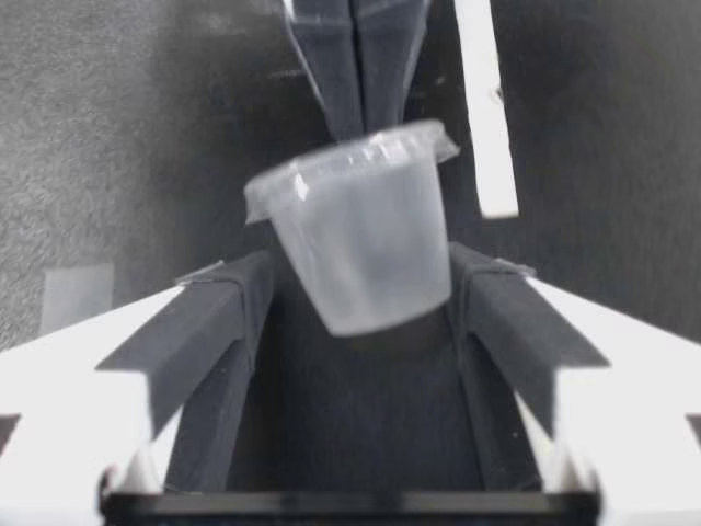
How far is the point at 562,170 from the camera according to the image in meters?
0.162

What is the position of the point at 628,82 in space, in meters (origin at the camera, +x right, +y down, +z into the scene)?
(0.067, -0.046, 0.167)

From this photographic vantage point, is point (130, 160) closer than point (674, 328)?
No

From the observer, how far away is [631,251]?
0.505 feet

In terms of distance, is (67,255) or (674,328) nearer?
(674,328)

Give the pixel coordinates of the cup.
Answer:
(368, 241)

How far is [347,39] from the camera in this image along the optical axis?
0.439 feet

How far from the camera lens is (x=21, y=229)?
179 millimetres

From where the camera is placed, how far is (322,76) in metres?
0.140

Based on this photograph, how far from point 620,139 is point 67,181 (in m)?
0.138

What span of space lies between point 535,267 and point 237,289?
78mm

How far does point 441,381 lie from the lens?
0.151 meters

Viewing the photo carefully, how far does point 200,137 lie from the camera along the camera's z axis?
180 millimetres

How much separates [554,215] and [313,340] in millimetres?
62

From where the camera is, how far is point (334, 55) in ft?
0.446

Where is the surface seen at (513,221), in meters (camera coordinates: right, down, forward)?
(0.038, -0.012, 0.160)

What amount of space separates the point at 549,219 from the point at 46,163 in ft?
0.424
